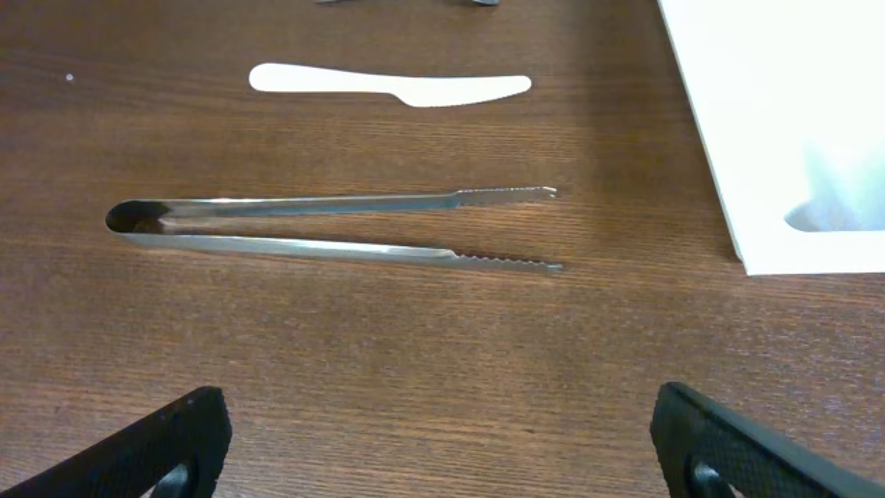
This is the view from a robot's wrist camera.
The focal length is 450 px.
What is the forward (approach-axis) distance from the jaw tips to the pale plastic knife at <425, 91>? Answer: Approx. 21.0 cm
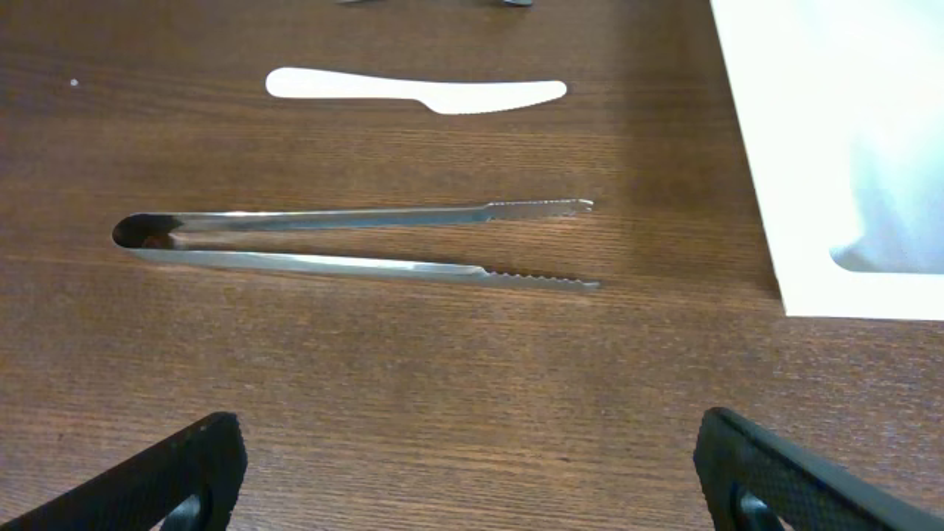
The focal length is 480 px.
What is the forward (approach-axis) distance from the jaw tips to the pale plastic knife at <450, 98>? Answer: Approx. 21.1 cm
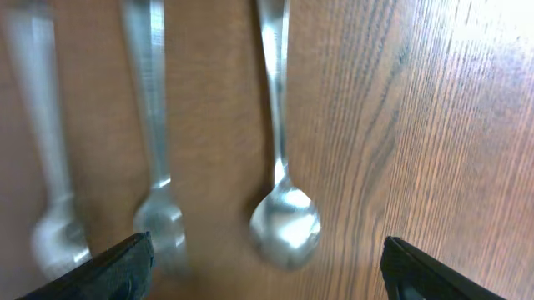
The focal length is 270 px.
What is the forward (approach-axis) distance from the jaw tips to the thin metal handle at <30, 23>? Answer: Approx. 9.3 cm
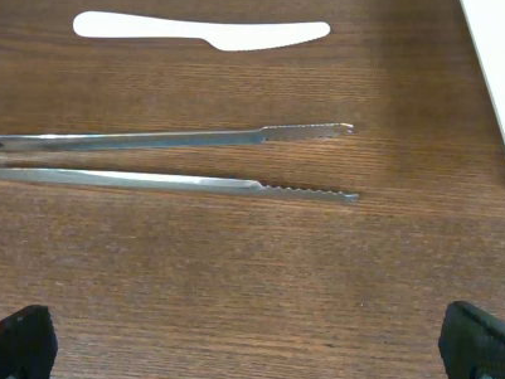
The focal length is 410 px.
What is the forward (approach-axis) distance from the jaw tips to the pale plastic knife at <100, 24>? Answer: Approx. 23.4 cm
